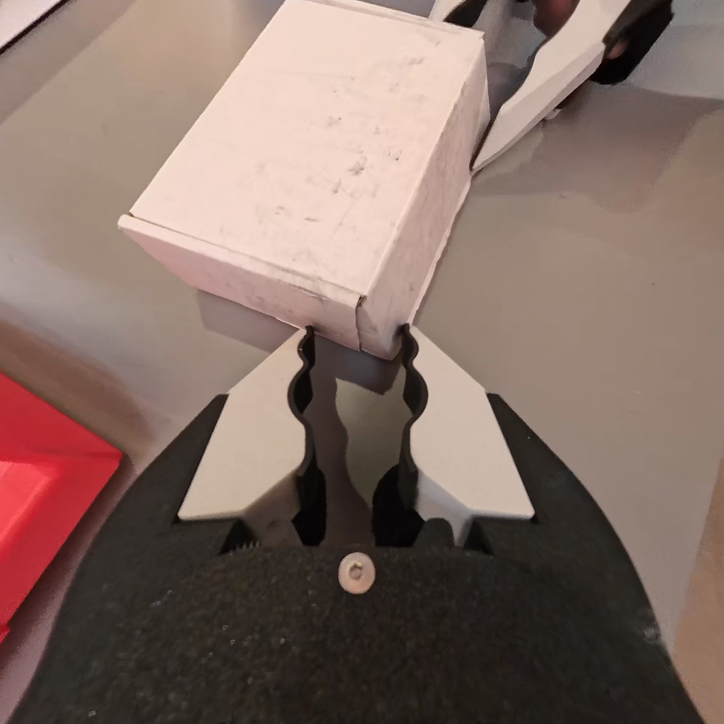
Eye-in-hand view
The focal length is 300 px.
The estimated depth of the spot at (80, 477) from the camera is 107 millimeters.
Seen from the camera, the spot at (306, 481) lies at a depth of 71 millimeters.
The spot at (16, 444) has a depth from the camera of 94 millimeters.
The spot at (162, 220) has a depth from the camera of 123 millimeters.
